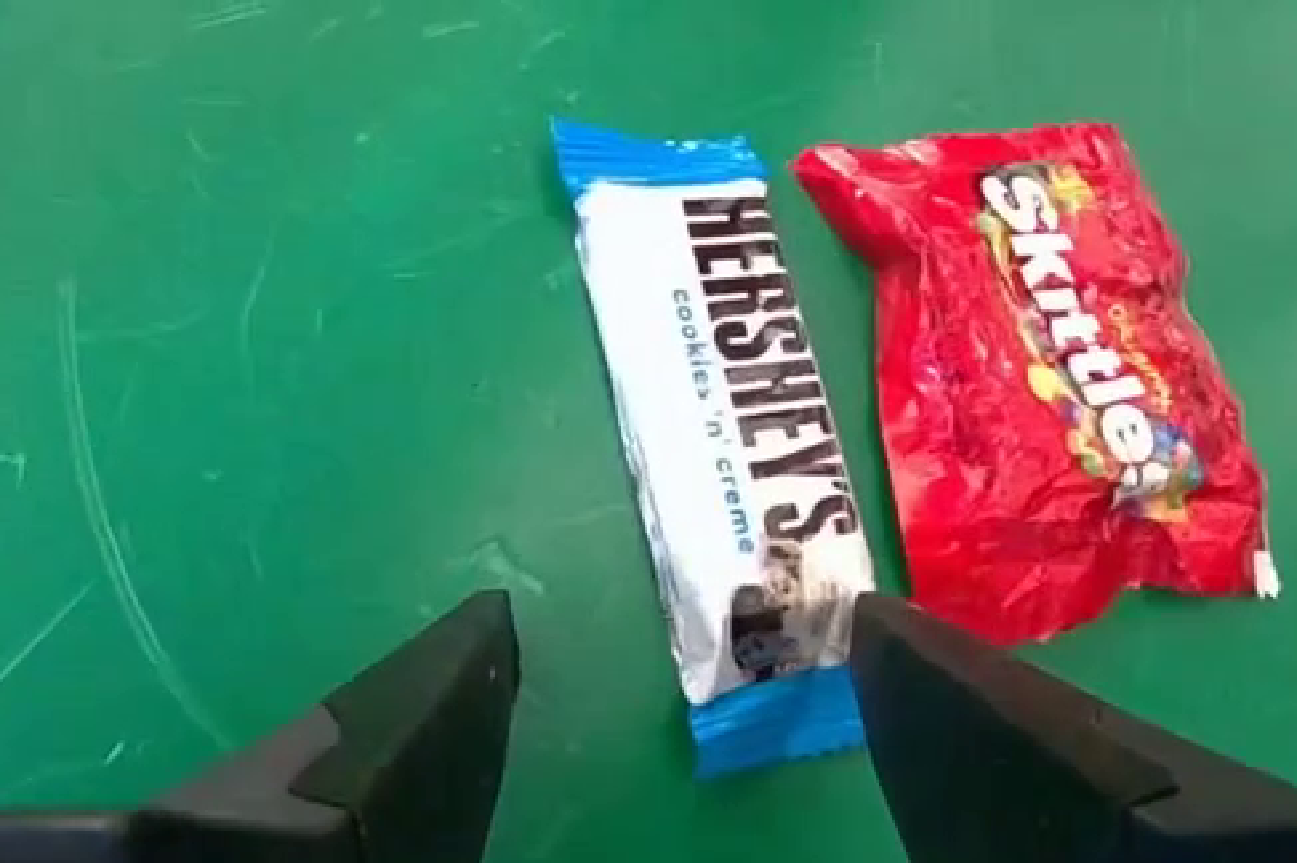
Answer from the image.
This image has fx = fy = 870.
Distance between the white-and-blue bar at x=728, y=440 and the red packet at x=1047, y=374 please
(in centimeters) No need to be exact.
5 centimeters.

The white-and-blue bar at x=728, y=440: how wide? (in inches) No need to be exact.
1 inch.

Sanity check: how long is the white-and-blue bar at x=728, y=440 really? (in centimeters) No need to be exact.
9 centimeters.

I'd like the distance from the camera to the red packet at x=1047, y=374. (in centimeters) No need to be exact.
12 centimeters.

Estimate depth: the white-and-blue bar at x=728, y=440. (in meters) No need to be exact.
0.11 meters.

